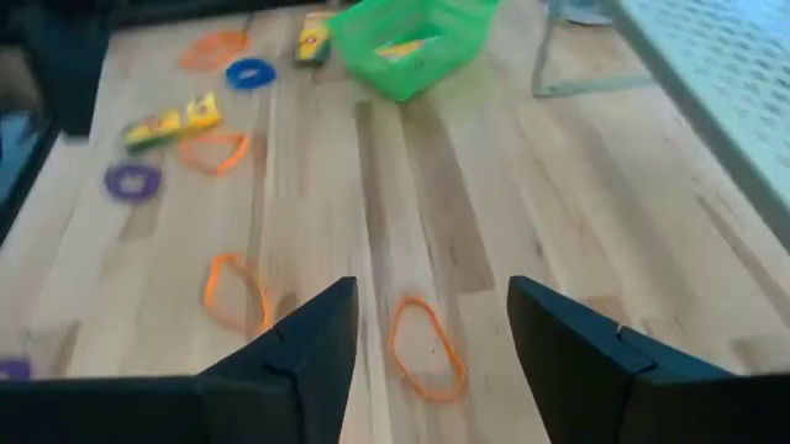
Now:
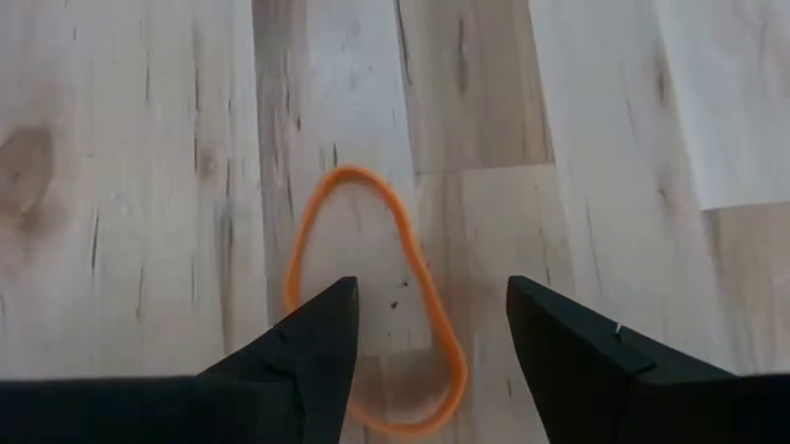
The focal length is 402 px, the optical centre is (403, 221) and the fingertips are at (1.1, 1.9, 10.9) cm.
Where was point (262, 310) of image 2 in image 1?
[382, 369]
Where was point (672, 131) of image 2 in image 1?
[545, 267]
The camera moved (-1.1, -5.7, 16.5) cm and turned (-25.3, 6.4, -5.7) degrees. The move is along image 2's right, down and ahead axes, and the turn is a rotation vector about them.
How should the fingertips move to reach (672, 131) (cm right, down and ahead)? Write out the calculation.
Match in image 1: (545, 267)
Lens distortion: small
With the camera's turn undone = (545, 267) rotated by (25.3, -6.4, 5.7) degrees = (504, 98)
Shift in x = 504 - 672 = -168 px
Pixels from centre = 504 - 403 = 101 px
Depth = (focal length * move right - pixels from centre * move ahead) / shift = (402 * (-1.1) - 101 * 16.5) / (-168) = (-442.2 - 1666.5) / (-168) = -2108.7 / (-168) = 12.6 cm
Right of the camera = (x - centre x) * depth / focal length = (672 - 403) * 12.6 / 402 = 8.4 cm
Down from the camera = (y - centre y) * depth / focal length = (131 - 221) * 12.6 / 402 = -2.8 cm
From the fingertips = (right, down, depth) - fingertips = (8.4, -2.8, 12.6) - (1.1, 1.9, 10.9) = (7.3, -4.7, 1.7) cm
Would closing now pinch that exact spot? no
